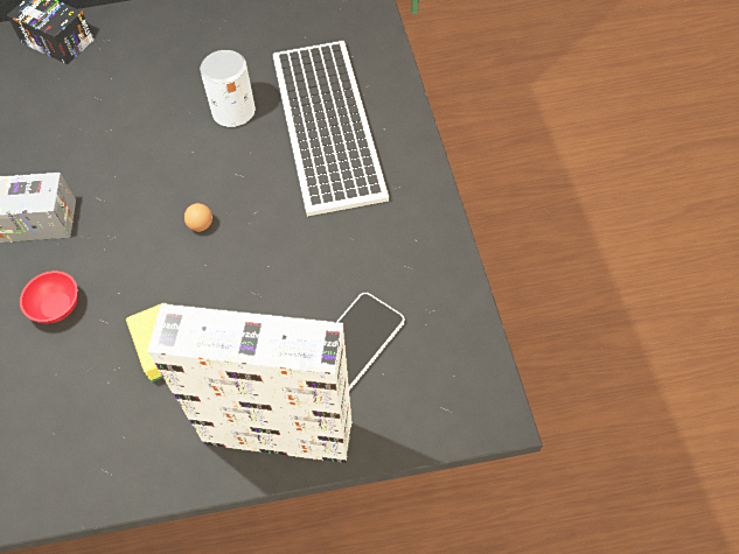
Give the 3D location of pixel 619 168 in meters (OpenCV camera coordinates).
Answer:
(0.747, -0.325, 2.329)

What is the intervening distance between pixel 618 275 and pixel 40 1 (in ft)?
5.202

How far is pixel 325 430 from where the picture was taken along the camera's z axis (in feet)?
2.901

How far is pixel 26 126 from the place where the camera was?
4.233ft

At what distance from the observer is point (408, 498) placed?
1829mm

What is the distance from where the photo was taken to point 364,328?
1.073m

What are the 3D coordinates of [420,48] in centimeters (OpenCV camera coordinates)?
(17.4, -78.0, 260.7)

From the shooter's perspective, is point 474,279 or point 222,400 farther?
point 474,279

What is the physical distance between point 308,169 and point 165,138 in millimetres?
265

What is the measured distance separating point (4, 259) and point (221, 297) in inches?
14.04

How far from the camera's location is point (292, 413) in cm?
84.8

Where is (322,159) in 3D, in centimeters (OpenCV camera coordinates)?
(-7.5, -19.0, 122.0)

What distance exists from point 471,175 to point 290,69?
1.096 meters

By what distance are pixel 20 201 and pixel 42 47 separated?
0.403 metres

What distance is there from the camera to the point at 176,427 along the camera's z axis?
1009 mm

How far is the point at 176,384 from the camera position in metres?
0.816

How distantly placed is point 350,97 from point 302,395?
0.654 metres

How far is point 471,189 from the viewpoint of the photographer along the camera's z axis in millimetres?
2297

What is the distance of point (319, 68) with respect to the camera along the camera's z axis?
1324 millimetres
